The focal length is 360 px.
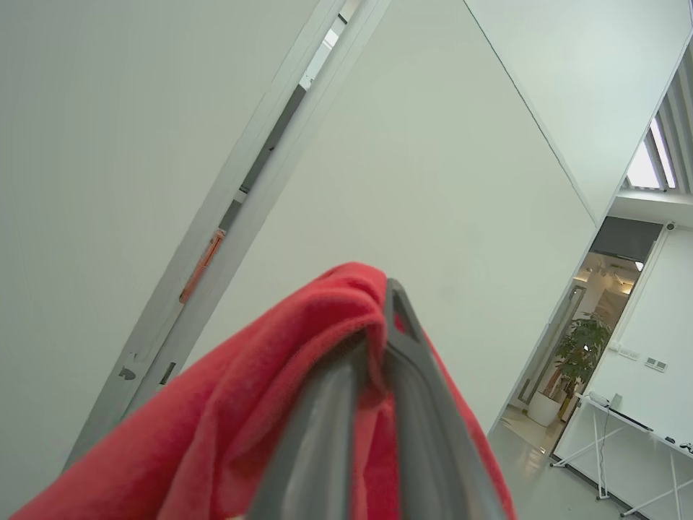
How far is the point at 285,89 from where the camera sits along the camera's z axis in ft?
1.654

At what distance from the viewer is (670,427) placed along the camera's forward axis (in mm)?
2727

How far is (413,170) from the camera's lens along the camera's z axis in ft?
2.146

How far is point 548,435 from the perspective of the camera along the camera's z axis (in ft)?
12.701

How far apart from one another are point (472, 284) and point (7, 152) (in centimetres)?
82.3

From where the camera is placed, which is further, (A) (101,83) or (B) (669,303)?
(B) (669,303)

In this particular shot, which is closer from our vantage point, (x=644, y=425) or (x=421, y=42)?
(x=421, y=42)

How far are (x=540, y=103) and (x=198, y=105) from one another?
2.432ft

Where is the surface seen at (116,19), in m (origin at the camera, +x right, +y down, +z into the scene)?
(-0.254, -0.266, 0.388)

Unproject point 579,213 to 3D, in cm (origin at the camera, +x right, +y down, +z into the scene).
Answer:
(69.4, -13.8, 101.3)

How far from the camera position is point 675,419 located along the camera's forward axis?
2.733 metres

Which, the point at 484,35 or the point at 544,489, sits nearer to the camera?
the point at 484,35

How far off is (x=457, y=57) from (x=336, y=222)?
1.256ft

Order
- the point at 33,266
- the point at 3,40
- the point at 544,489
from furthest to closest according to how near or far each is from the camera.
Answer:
1. the point at 544,489
2. the point at 33,266
3. the point at 3,40

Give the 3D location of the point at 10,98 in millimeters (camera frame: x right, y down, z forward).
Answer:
(-347, -167, 362)

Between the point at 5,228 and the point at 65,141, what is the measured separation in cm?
11.6

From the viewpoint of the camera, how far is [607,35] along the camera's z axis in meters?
0.859

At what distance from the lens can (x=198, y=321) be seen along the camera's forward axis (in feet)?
1.755

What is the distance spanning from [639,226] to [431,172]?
437.3 centimetres

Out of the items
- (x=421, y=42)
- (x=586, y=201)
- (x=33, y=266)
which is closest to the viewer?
(x=33, y=266)

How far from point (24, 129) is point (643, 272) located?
458.2 cm

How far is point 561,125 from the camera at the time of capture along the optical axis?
0.854 m

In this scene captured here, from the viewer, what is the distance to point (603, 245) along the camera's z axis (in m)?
3.895
